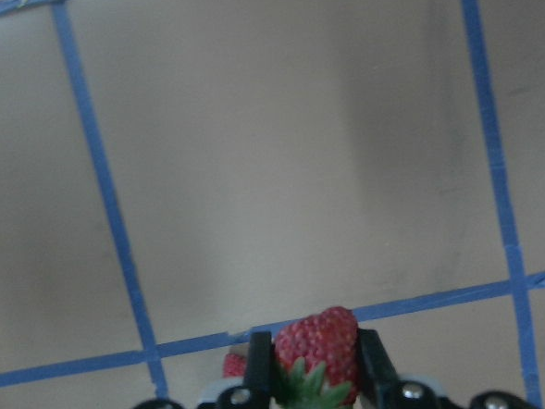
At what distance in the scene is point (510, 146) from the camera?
0.839ft

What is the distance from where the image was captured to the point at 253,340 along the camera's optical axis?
0.491 ft

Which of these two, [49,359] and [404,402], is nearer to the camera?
[404,402]

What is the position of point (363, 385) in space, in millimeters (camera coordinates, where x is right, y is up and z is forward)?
(30, -60, 141)

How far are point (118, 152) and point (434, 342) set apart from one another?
0.235 metres

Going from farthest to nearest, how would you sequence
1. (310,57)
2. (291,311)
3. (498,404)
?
(291,311)
(310,57)
(498,404)

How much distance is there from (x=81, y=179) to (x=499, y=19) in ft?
0.890

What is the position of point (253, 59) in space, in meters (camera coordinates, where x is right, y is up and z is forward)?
(-0.011, 0.087, 0.259)

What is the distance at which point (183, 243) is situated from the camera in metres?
0.277

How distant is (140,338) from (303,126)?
6.93 inches

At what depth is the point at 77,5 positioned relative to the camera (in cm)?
26.2

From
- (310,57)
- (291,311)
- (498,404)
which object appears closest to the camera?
(498,404)

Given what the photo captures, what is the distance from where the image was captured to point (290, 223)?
0.889ft

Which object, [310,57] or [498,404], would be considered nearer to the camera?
[498,404]

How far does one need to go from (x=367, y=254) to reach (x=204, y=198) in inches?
4.28

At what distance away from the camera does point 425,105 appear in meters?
0.256

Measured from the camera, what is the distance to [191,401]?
292 millimetres

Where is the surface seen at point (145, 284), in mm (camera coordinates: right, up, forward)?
(-83, -52, 283)

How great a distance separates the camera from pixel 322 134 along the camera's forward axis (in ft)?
0.860

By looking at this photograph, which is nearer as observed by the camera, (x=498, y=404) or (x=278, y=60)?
(x=498, y=404)

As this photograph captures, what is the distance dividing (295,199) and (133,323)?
0.136 meters

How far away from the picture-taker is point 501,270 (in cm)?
26.6

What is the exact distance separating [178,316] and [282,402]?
0.168 meters
